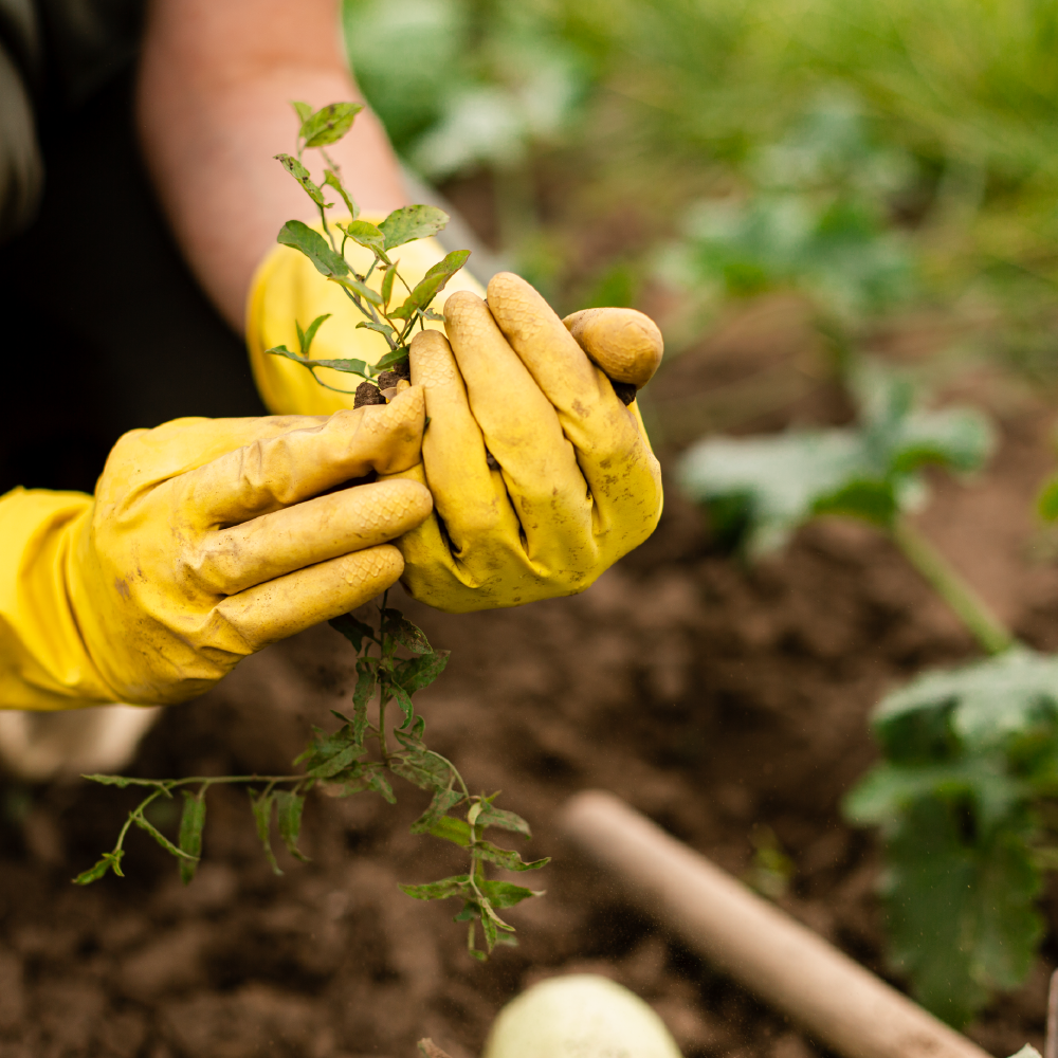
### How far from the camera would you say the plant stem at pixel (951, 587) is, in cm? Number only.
82.4

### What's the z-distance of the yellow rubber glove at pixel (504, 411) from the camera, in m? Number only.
0.481

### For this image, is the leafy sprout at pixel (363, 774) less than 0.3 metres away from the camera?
No.

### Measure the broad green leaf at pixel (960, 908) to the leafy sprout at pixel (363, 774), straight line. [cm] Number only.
31.0

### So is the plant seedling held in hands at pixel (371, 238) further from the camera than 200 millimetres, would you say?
Yes.

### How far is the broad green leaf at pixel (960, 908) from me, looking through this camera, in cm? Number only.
64.7

